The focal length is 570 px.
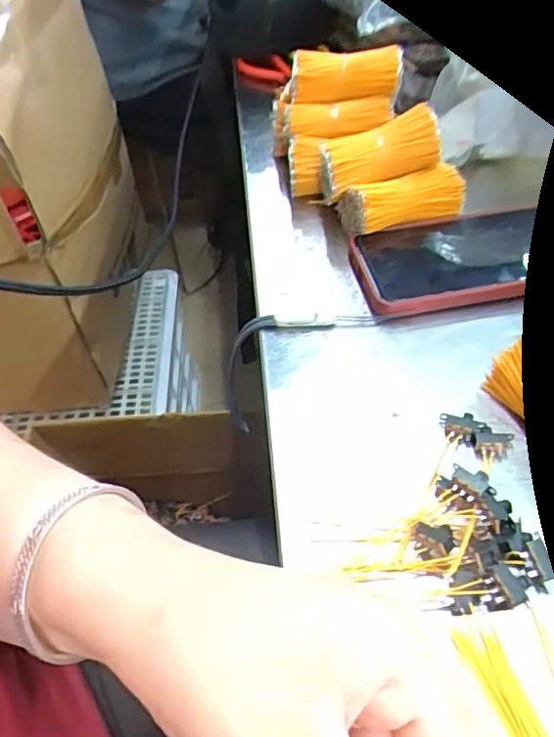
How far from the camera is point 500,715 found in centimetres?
19.5

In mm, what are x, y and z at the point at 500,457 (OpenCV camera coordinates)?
(111, 45, 282)

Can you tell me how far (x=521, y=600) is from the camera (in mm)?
224

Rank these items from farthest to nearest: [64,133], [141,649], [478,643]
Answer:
[64,133], [478,643], [141,649]

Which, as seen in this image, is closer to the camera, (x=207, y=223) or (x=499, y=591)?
(x=499, y=591)

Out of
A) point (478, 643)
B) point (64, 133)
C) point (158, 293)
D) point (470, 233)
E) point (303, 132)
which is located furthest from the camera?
point (158, 293)

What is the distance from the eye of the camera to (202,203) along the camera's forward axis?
1.475 m

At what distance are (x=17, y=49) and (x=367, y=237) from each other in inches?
17.37

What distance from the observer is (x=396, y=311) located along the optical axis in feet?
1.139

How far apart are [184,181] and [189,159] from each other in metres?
0.142

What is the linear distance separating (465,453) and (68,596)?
0.660 feet

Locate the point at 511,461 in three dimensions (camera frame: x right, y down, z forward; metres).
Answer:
(0.118, 0.047, 0.285)

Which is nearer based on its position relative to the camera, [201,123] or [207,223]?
[201,123]

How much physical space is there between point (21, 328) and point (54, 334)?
0.042 metres

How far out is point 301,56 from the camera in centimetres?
43.6

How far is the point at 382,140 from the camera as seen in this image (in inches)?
15.51

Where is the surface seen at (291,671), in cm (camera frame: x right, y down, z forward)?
(0.4, 8.4, 15.6)

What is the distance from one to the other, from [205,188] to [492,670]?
1.311 m

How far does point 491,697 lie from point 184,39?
1.128 meters

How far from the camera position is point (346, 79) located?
0.429 m

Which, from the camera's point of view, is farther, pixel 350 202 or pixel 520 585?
pixel 350 202

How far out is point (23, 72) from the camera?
21.99 inches

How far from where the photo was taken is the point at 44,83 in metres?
0.613
